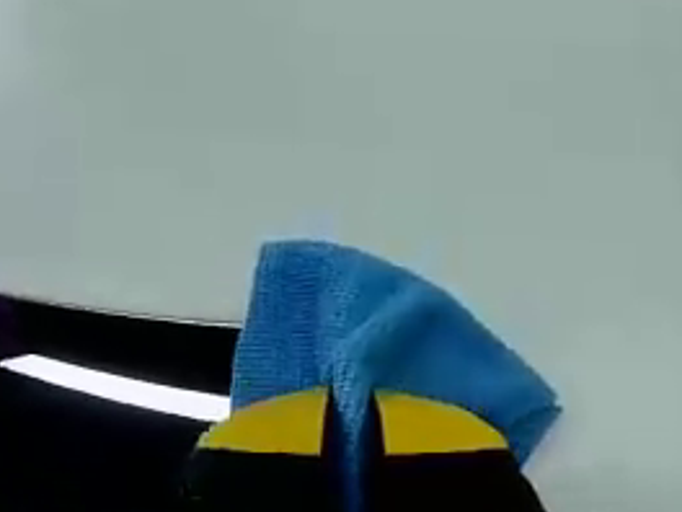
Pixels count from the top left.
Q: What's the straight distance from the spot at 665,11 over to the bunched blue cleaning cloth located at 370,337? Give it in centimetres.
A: 20.3
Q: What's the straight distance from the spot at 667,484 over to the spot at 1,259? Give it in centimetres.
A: 25.9
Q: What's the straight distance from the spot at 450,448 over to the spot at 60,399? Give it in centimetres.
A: 13.8
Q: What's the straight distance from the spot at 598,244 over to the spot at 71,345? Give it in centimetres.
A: 18.0
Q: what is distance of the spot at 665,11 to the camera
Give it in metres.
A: 0.196
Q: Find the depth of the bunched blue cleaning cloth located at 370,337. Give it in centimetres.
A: 11.6
